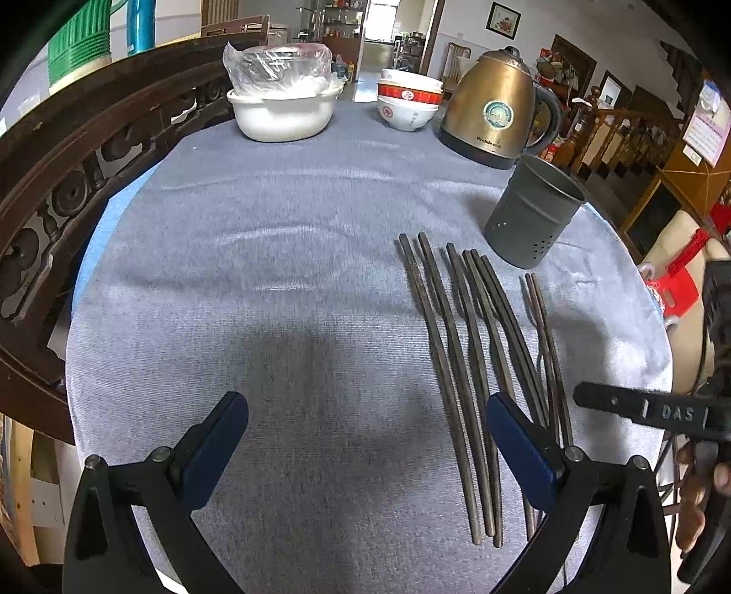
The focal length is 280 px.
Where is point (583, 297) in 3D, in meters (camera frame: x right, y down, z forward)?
(0.251, -0.016, 0.248)

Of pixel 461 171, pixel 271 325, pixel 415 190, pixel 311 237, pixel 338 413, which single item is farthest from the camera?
pixel 461 171

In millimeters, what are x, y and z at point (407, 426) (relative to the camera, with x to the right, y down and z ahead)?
(27, 70, 161)

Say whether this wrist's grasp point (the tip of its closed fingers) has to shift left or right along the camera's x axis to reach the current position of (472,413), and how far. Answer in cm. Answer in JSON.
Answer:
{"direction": "right", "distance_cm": 7.2}

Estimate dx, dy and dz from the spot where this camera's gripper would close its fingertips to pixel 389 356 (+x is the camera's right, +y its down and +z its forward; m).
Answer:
(0.018, -0.005, 0.055)

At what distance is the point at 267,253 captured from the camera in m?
0.219

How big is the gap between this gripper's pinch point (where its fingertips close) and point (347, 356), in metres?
0.052

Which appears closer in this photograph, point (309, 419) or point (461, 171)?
point (309, 419)

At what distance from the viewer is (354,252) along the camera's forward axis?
0.232 m

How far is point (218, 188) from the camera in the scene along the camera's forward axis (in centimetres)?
26.5

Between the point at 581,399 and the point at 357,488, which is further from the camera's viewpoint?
the point at 581,399

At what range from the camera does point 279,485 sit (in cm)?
13.2

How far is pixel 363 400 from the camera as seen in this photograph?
0.167 meters

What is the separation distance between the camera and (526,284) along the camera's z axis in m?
0.243

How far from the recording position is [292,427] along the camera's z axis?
0.152m

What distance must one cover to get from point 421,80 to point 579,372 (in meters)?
0.517

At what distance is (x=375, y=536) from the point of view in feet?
0.399

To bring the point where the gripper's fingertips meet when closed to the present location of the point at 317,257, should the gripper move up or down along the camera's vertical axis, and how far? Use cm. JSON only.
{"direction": "up", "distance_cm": 7.9}

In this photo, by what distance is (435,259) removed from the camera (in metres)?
0.242

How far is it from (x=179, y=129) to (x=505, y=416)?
0.650 metres

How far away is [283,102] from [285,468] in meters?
0.424

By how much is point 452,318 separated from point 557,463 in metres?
0.156

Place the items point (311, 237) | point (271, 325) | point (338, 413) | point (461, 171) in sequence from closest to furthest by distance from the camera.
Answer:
point (338, 413), point (271, 325), point (311, 237), point (461, 171)

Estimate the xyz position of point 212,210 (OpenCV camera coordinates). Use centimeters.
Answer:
(-15.3, -10.2, 24.2)

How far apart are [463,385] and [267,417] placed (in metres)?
0.128

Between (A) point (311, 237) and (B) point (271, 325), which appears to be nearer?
(B) point (271, 325)

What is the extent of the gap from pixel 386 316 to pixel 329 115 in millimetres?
367
